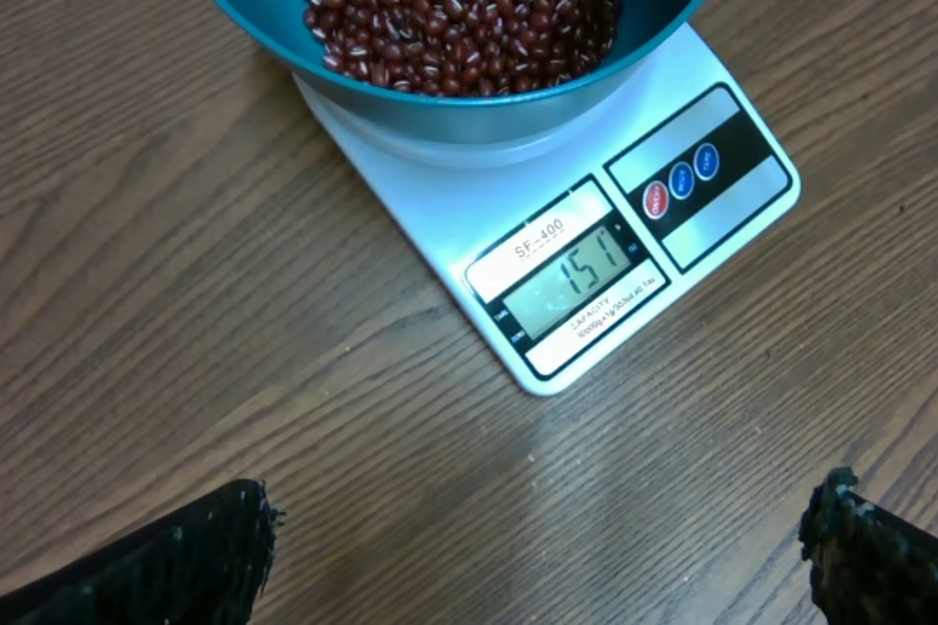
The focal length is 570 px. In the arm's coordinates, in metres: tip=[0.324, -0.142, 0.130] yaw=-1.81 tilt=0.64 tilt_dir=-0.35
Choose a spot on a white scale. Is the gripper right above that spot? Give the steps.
White scale: at (563, 261)
Where the gripper would land: (516, 455)
Offset right in the image ≈ 0.016 m
Offset up in the image ≈ 0.077 m
Image right, in the arm's axes = (cos(yaw), sin(yaw)) = (cos(-1.81), sin(-1.81)) = (-0.237, -0.972)
Image up, in the arm's axes = (-sin(yaw), cos(yaw)) = (0.972, -0.237)
Move = offset right * image right + offset up * image up = 0.016 * (-0.237, -0.972) + 0.077 * (0.972, -0.237) = (0.071, -0.034) m
New position = tip + move = (0.324, -0.142) + (0.071, -0.034) = (0.395, -0.176) m
Length of the move = sqrt(0.071^2 + (-0.034)^2) = 0.079 m
Lined up (within 0.02 m)? 0.079 >= 0.02, so no
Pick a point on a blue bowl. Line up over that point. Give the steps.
Blue bowl: at (424, 113)
Where the gripper would land: (516, 455)
Offset right in the image ≈ -0.030 m
Offset up in the image ≈ 0.096 m
Image right, in the arm's axes = (cos(yaw), sin(yaw)) = (cos(-1.81), sin(-1.81)) = (-0.237, -0.972)
Image up, in the arm's axes = (-sin(yaw), cos(yaw)) = (0.972, -0.237)
Move = offset right * image right + offset up * image up = -0.030 * (-0.237, -0.972) + 0.096 * (0.972, -0.237) = (0.100, 0.006) m
New position = tip + move = (0.324, -0.142) + (0.100, 0.006) = (0.424, -0.136) m
Length of the move = sqrt(0.100^2 + 0.006^2) = 0.100 m
Lined up to begin with (within 0.02 m)? 0.100 >= 0.02, so no
